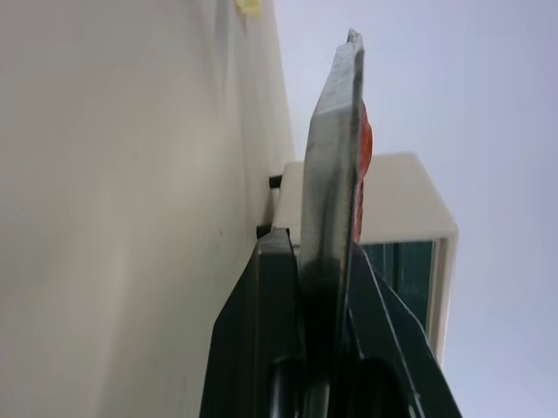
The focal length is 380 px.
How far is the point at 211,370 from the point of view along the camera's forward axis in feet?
0.196

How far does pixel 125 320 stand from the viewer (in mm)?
120

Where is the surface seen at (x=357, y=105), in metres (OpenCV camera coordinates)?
(0.013, -0.017, 0.063)

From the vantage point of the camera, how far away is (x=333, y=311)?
0.204ft

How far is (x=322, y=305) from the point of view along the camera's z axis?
0.208ft

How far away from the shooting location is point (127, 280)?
12.4 centimetres

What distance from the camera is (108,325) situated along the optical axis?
4.38 inches

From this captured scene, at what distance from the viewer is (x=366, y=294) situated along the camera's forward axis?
2.65 inches

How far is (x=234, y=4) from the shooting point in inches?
11.06

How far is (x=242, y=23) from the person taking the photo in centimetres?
30.8
